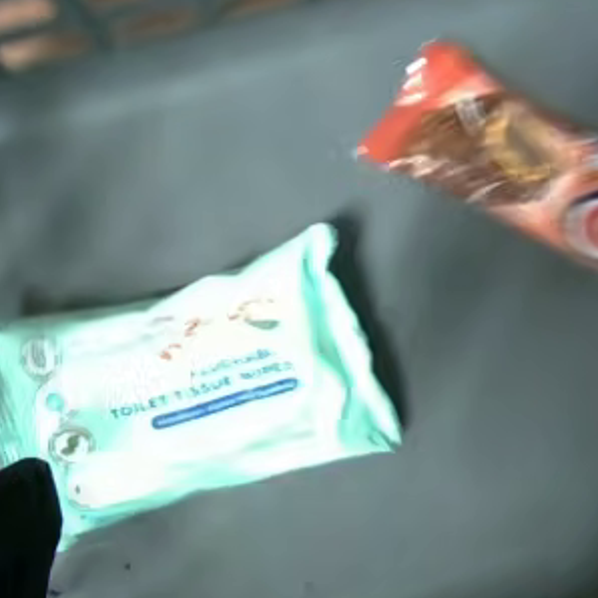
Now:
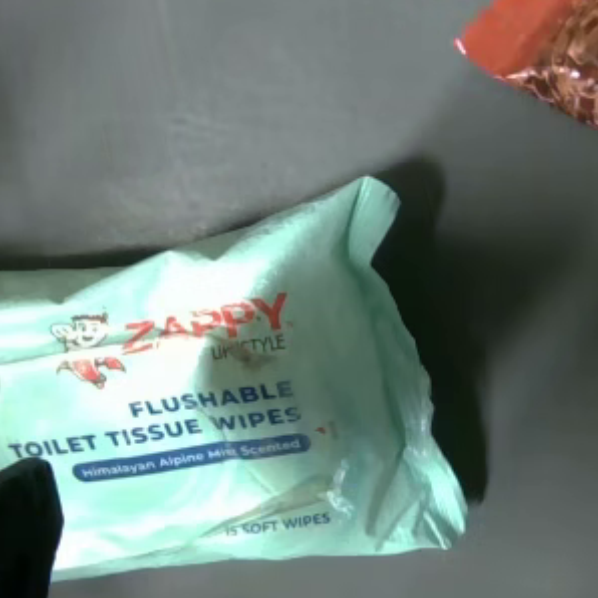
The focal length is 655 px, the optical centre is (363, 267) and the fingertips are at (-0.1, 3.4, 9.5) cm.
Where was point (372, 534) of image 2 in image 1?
[342, 442]
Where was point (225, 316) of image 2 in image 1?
[244, 308]
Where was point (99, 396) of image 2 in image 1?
[168, 368]
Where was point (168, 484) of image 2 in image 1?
[211, 423]
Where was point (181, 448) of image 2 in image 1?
[220, 397]
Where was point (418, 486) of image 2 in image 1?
[366, 410]
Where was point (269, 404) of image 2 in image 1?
[274, 359]
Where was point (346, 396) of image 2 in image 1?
[319, 350]
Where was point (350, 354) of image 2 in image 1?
[318, 323]
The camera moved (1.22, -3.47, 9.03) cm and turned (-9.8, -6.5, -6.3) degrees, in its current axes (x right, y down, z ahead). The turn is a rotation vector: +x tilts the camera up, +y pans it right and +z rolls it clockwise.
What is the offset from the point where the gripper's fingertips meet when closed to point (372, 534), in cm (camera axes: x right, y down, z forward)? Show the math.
Same point in image 1: (342, 442)
Lens distortion: small
Corrected for the turn = (342, 442) rotated by (9.8, 6.5, 6.3) degrees = (403, 327)
Shift in y = 327 - 534 = -207 px
Pixels from centre = 327 - 267 = 60 px
Depth = (focal length × move down - pixels from centre × move ahead) / shift = (655 × (-3.47) - 60 × 9.03) / (-207) = (-2272.85 - 541.8) / (-207) = -2814.65 / (-207) = 13.6 cm
Right of the camera = (x - centre x) × depth / focal length = (372 - 363) × 13.6 / 655 = 0.2 cm
Down from the camera = (y - centre y) × depth / focal length = (534 - 267) × 13.6 / 655 = 5.5 cm
Offset = (right, down, depth) - fingertips = (0.2, 5.5, 13.6) - (-0.1, 3.4, 9.5) = (0.3, 2.1, 4.1) cm
Between the fingers? no
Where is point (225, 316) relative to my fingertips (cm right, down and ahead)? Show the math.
Same point in image 1: (244, 308)
Lens distortion: small
Corrected for the turn = (244, 308) rotated by (9.8, 6.5, 6.3) degrees = (322, 187)
Shift in y = 187 - 316 = -129 px
Pixels from centre = 187 - 267 = -80 px
Depth = (focal length × move down - pixels from centre × move ahead) / shift = (655 × (-3.47) - (-80) × 9.03) / (-129) = (-2272.85 - (-722.4)) / (-129) = -1550.45 / (-129) = 12.0 cm
Right of the camera = (x - centre x) × depth / focal length = (225 - 363) × 12.0 / 655 = -2.5 cm
Down from the camera = (y - centre y) × depth / focal length = (316 - 267) × 12.0 / 655 = 0.9 cm
Offset = (right, down, depth) - fingertips = (-2.5, 0.9, 12.0) - (-0.1, 3.4, 9.5) = (-2.4, -2.5, 2.5) cm
Between the fingers? no
